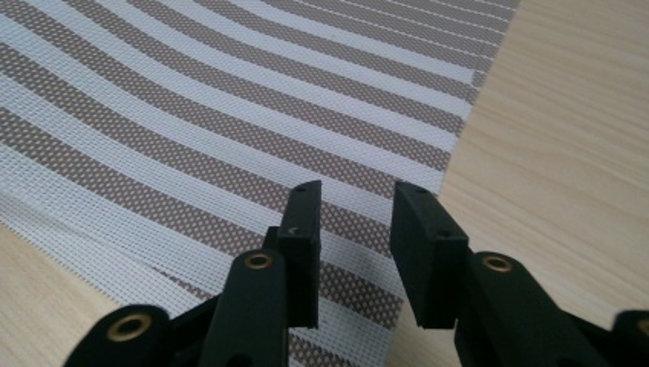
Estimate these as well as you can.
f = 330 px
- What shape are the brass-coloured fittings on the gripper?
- The brass-coloured fittings are round rings.
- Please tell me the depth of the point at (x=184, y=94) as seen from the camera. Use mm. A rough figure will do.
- 160 mm.
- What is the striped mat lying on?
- The striped mat is lying on a wooden surface.
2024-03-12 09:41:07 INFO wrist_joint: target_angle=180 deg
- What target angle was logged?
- The logged target angle was 180 degrees.
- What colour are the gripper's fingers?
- The gripper's fingers are black.
